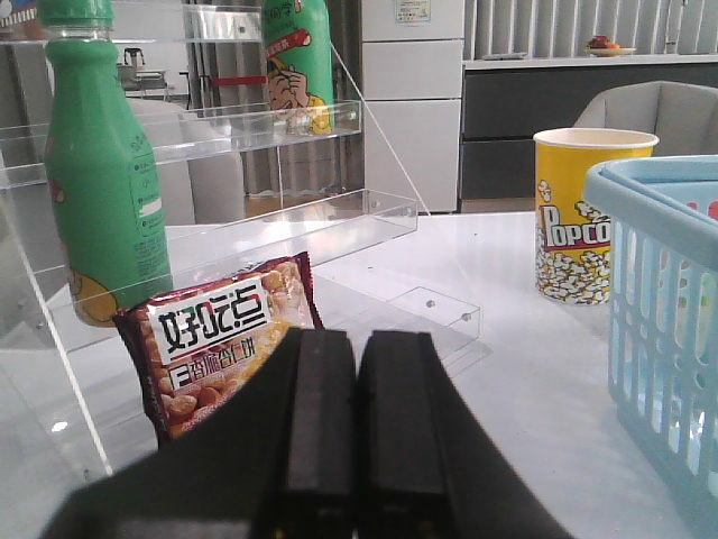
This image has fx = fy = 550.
Q: From the camera's point of view, is pixel 28,408 or pixel 654,139 farther away? Return JSON.
A: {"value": "pixel 654,139"}
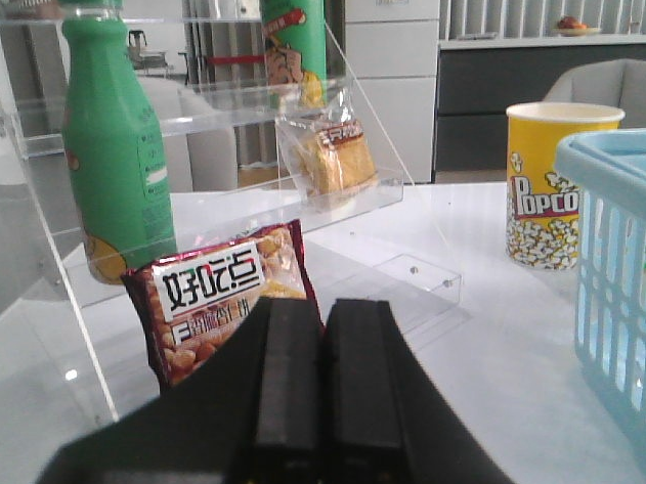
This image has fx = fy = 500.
Q: From the camera's point of view, is pixel 142,237 or pixel 179,164 farther away? Return JSON.
A: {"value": "pixel 179,164"}
